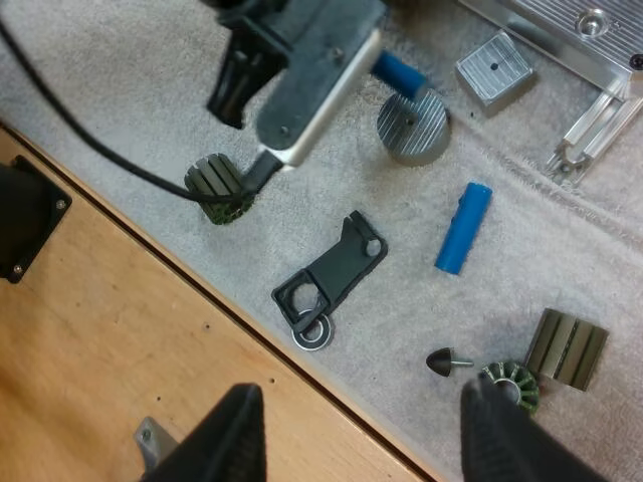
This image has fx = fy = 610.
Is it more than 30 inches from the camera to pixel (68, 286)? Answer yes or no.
no
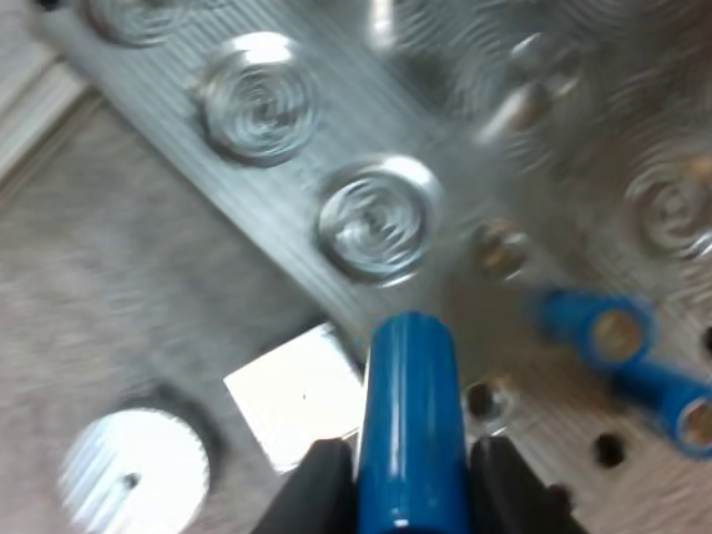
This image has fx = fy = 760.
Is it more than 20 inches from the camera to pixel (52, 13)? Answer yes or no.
no
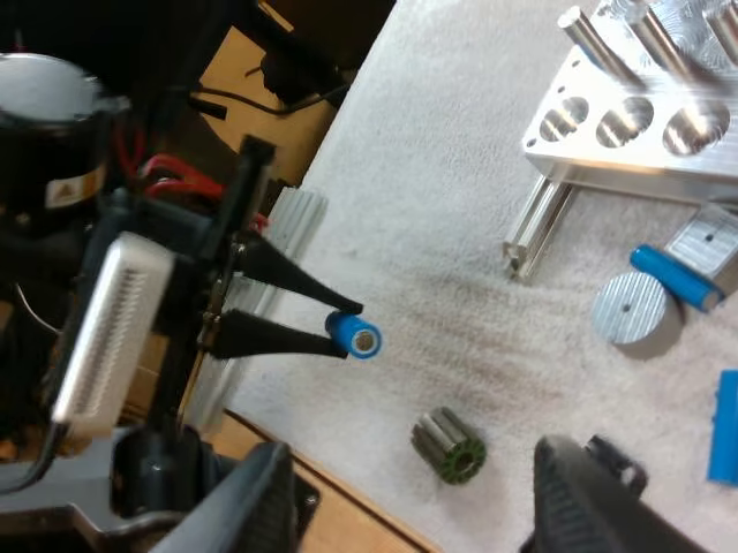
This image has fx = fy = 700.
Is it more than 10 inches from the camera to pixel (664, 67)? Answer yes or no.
yes
